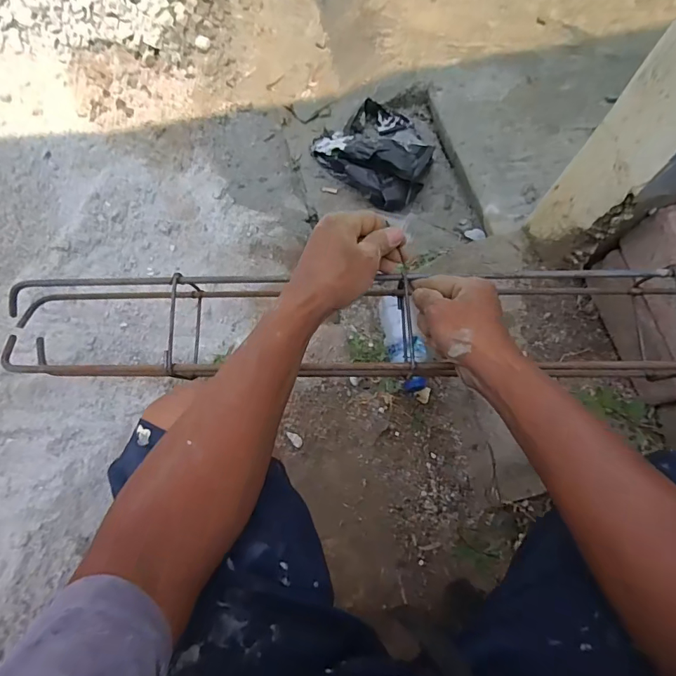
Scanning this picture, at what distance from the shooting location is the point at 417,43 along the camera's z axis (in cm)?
88.1

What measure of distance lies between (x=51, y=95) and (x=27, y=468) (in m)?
0.732

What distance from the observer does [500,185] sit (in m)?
0.786

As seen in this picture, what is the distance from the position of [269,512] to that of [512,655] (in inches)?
8.86

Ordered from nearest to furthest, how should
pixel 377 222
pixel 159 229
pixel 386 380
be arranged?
pixel 377 222
pixel 386 380
pixel 159 229

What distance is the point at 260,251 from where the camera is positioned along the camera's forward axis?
811mm

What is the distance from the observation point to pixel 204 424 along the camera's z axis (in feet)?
1.060

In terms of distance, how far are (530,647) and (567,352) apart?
16.50 inches

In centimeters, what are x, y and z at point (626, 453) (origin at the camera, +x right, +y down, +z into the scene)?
(19.6, 7.8, 30.3)

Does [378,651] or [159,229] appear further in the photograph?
[159,229]

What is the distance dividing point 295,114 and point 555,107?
500 millimetres

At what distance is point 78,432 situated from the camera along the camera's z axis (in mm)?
673

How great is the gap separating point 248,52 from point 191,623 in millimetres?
1046

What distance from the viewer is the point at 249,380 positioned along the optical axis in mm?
341

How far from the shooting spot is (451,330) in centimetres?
37.8

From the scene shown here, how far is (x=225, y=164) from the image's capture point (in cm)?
86.6

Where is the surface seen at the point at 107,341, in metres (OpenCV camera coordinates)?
(-0.387, 0.006, 0.749)

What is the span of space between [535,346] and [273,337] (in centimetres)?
46.5

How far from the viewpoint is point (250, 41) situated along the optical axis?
97.5cm

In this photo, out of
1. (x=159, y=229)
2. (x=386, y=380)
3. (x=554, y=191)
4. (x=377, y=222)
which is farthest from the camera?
(x=159, y=229)

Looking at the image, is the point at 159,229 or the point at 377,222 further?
the point at 159,229

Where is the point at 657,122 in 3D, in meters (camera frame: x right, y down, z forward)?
(0.310, -0.209, 0.430)

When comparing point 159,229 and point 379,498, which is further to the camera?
point 159,229
